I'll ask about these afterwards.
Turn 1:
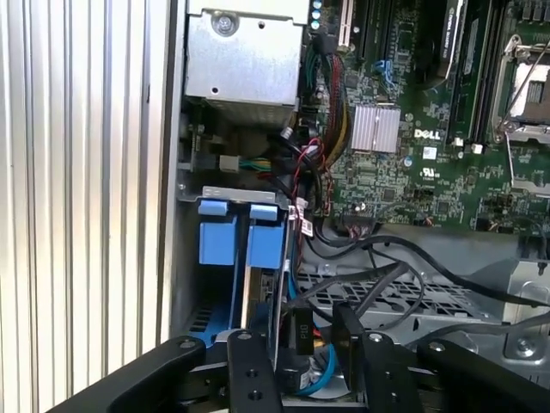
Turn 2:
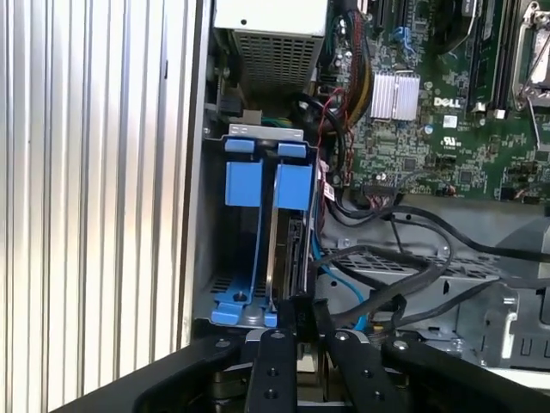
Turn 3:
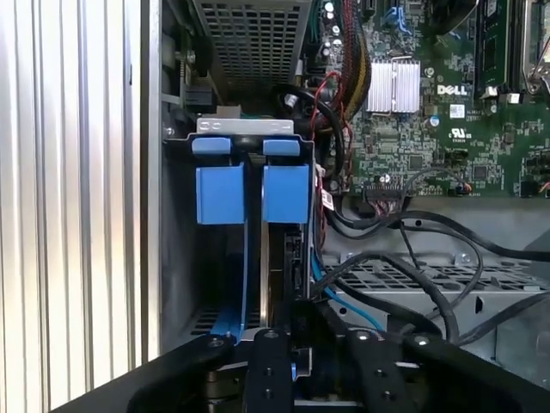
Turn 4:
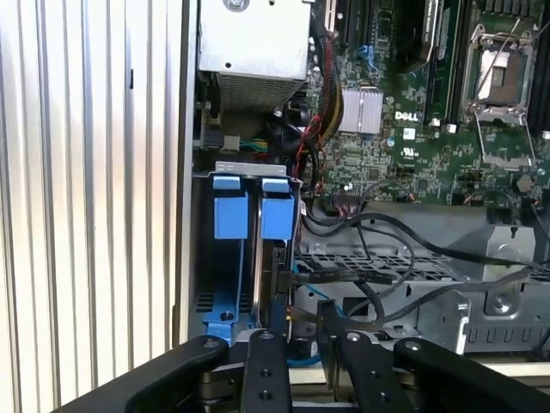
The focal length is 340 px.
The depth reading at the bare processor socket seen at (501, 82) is 0.37 meters.
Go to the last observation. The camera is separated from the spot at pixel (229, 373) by 0.09 meters.
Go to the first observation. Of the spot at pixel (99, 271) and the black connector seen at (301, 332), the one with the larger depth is the spot at pixel (99, 271).
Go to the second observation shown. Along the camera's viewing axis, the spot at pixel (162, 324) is 0.37 meters out.
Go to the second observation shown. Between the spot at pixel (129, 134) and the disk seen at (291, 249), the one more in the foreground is the disk seen at (291, 249).
